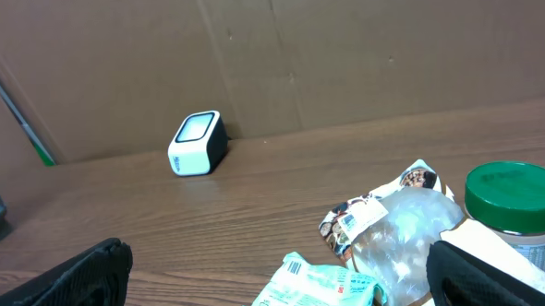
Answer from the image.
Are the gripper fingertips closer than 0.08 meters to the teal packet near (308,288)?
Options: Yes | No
No
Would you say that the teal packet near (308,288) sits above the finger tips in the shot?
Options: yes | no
no
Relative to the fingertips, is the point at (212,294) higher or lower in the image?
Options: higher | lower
lower
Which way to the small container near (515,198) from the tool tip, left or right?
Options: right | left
right
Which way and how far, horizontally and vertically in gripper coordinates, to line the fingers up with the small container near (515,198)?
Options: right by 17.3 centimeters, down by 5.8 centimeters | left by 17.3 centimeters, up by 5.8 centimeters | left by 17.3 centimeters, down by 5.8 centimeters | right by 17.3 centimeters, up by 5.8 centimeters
right by 17.3 centimeters, down by 5.8 centimeters
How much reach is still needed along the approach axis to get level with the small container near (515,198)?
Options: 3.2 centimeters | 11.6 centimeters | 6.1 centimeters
11.6 centimeters
